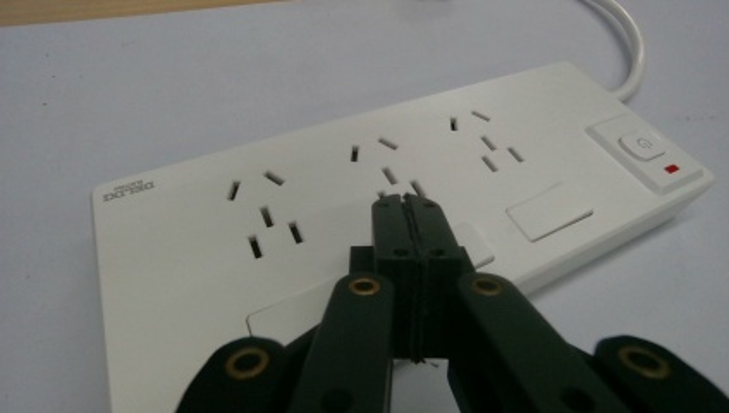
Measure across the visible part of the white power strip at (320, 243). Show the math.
Physical size ≈ 20.9 cm
Opposite edges: (104, 307), (669, 142)
Size in pixels = √((669 - 104)² + (307 - 142)²) = 589 px
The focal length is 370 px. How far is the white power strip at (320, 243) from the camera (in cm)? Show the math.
Distance = focal length × physical size / size in pixels = 370 × 20.9 / 589 = 13.1 cm
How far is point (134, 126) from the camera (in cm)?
17.2
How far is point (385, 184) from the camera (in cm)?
13.0
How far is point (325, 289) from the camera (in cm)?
10.5
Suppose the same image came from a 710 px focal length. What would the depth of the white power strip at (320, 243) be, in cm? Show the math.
Distance = focal length × physical size / size in pixels = 710 × 20.9 / 589 = 25.2 cm
